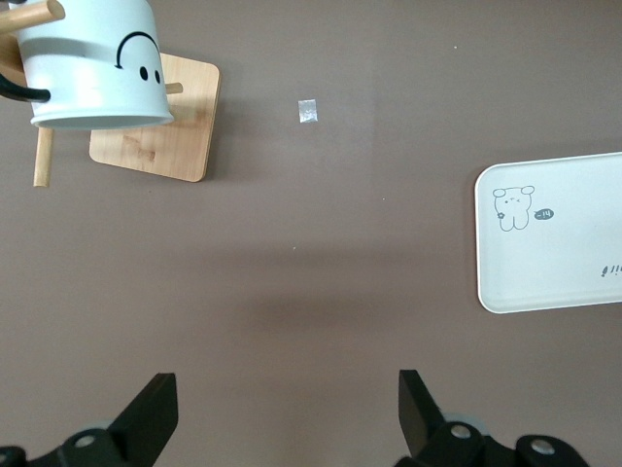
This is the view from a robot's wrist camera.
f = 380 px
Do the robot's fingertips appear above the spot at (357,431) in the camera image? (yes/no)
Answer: Yes.
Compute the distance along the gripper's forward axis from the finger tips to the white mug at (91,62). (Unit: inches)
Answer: About 3.4 in.
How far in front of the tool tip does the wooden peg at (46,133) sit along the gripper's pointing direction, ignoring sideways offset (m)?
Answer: About 0.136 m.
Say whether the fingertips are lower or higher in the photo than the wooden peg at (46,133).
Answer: Lower.
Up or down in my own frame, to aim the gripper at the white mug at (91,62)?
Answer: Up.
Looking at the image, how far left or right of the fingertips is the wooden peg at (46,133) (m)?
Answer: 0.197 m to the left.
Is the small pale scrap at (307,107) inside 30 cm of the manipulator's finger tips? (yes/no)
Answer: No.
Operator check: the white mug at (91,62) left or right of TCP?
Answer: Left.
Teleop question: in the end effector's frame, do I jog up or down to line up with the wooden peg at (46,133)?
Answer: Up.
